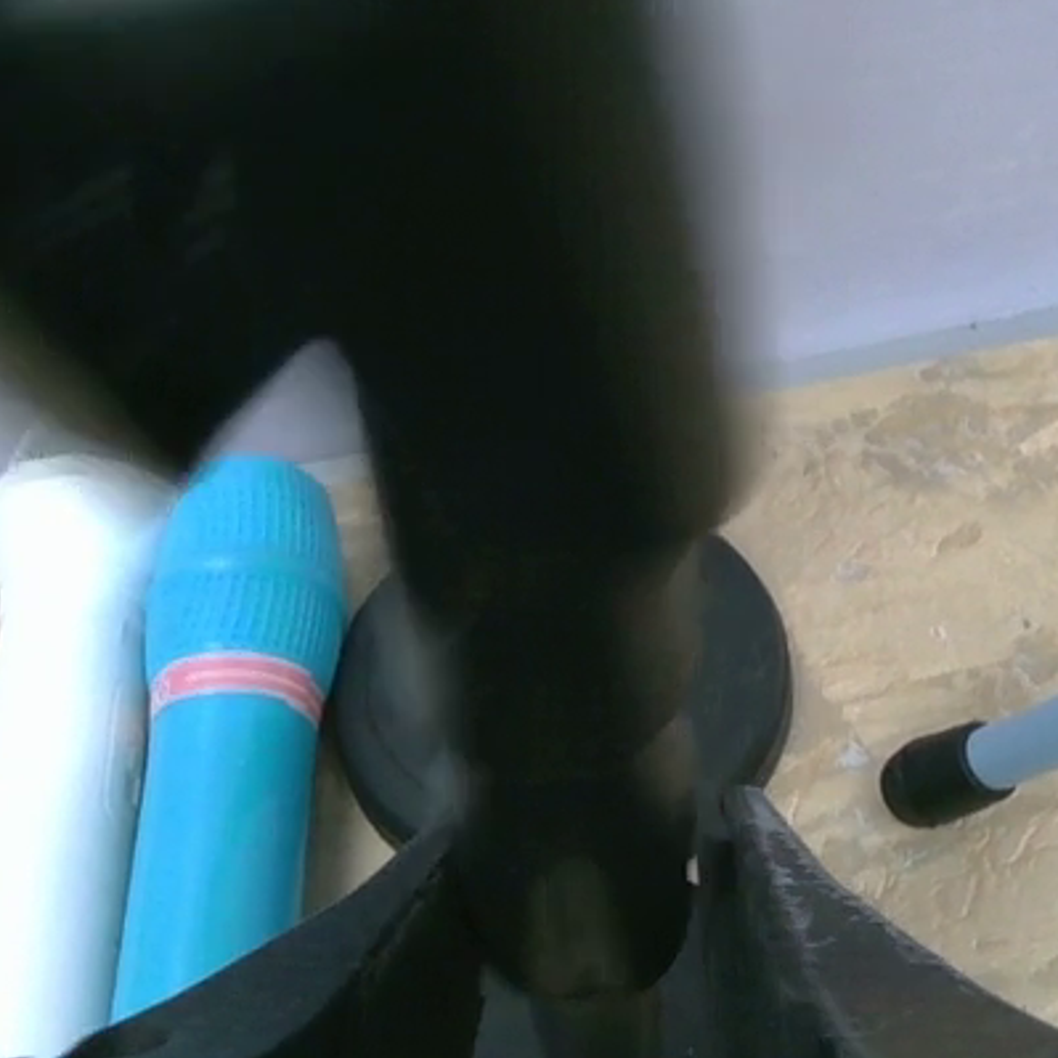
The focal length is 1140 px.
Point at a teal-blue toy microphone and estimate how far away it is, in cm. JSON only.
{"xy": [245, 582], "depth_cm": 25.7}
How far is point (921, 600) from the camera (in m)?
0.29
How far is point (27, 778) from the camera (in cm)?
23.7
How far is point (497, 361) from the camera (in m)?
0.07
